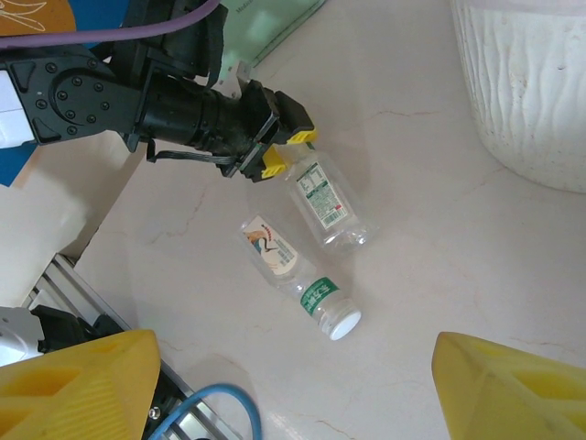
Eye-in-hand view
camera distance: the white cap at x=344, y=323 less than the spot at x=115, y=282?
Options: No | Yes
Yes
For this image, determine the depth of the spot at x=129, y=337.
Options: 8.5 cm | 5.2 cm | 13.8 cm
8.5 cm
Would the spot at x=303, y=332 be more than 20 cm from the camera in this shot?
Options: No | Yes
Yes
